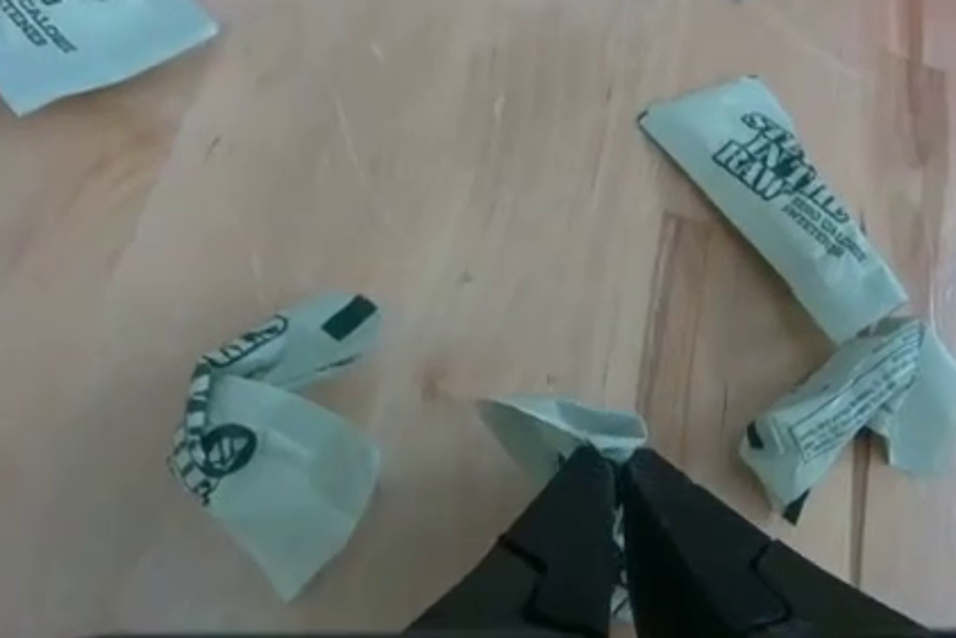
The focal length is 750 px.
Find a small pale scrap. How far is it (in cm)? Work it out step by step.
Pixel: (275, 459)
Edges: (231, 341), (369, 498)
Apparent span = √((369 − 231)² + (498 − 341)²) = 209 px
Real span ≈ 2.7 cm
Distance from the camera = focal length × real span / apparent span = 750 × 2.7 / 209 = 9.7 cm
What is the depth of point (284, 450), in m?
0.096
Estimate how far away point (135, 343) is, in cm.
11.2
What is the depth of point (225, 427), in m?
0.094
